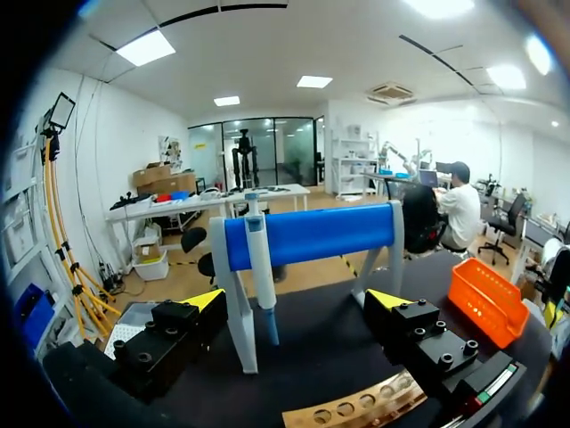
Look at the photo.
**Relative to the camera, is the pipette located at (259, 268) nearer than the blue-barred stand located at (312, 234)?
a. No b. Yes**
b

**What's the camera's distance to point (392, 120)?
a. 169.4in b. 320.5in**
a

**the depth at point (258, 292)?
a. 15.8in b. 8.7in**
b

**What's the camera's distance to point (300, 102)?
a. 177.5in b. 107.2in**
a

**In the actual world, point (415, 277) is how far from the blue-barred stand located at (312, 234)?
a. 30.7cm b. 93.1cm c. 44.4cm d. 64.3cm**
c

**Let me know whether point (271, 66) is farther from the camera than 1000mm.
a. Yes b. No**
a

